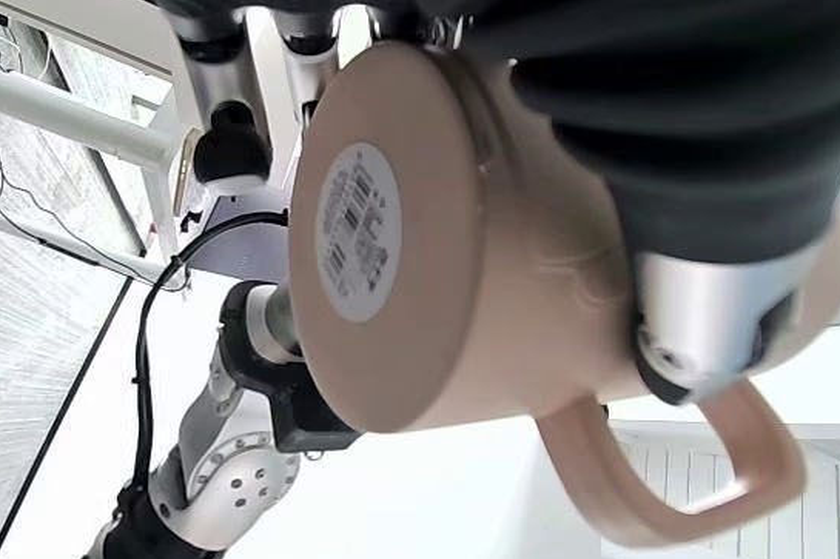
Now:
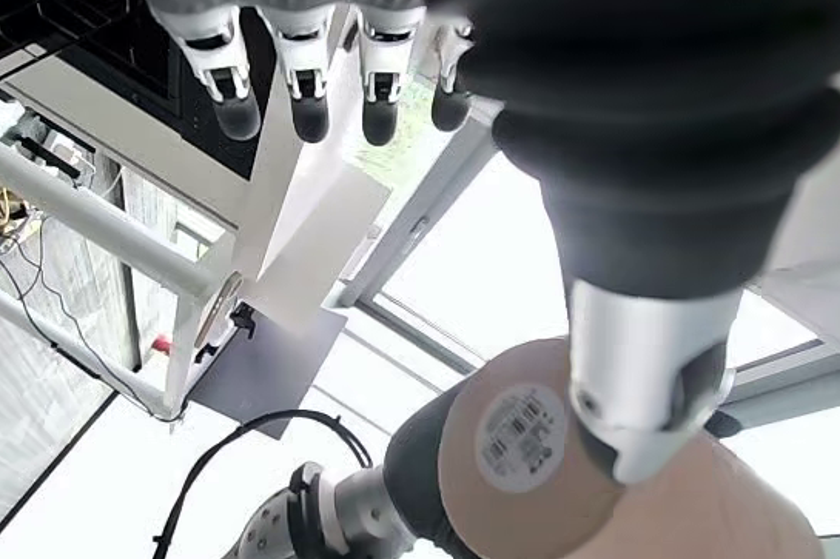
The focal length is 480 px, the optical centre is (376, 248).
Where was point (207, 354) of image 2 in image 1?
[191, 222]
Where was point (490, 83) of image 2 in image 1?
on the gripper
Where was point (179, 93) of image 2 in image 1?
out of view
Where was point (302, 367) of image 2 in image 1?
hidden
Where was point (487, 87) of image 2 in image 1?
on the gripper
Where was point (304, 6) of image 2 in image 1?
on the gripper
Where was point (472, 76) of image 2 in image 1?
on the gripper
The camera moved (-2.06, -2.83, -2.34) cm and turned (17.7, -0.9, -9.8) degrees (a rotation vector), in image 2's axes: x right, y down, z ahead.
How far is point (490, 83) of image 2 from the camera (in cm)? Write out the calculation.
In image 1: it moves with the camera, so can't triangulate
Estimated depth ~ 6.5 cm
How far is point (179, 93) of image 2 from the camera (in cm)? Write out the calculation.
In image 1: out of view, so can't triangulate
Estimated depth ~ 51.0 cm
